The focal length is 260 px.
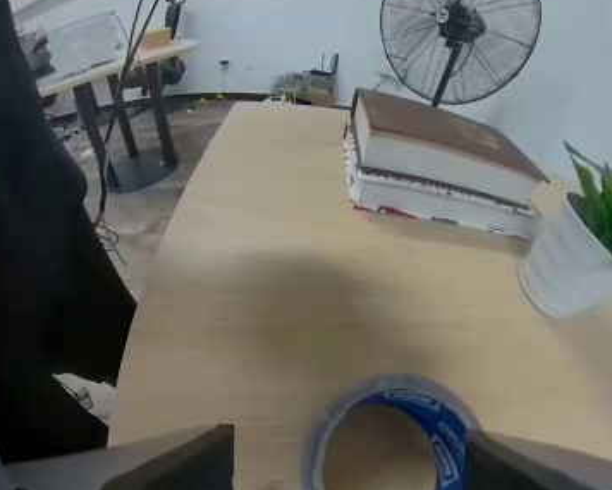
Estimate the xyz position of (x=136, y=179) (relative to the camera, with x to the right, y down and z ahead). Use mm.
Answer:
(-906, -377, 1326)

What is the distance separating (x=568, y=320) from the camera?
19.9 centimetres

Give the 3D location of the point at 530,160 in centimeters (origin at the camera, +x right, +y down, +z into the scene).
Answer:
(28.4, -12.6, 27.0)

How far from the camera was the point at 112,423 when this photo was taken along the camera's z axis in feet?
0.397

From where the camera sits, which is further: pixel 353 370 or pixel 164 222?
pixel 164 222

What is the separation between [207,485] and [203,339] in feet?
0.390

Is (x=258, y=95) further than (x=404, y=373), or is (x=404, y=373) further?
(x=258, y=95)

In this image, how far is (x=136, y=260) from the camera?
1.011 meters

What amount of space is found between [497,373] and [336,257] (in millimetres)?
170

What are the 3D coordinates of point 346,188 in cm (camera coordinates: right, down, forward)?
(4.6, -6.6, 30.1)

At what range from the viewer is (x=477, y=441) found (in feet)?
0.183

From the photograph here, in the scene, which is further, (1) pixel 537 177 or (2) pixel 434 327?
(1) pixel 537 177

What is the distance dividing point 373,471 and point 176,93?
3103 millimetres

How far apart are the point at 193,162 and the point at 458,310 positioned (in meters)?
1.652

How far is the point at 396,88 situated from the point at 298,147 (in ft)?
8.459

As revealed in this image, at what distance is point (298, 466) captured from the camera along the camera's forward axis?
11.5 cm

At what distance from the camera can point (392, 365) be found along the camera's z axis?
16.1 centimetres

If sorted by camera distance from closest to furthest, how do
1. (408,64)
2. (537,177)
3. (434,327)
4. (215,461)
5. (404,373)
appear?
(215,461)
(404,373)
(434,327)
(537,177)
(408,64)

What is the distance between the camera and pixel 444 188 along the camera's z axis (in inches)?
10.20

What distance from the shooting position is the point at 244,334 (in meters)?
0.171

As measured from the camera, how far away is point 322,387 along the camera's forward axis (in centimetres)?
14.8

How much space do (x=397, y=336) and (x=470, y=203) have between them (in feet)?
0.618

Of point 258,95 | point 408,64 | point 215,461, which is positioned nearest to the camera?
point 215,461
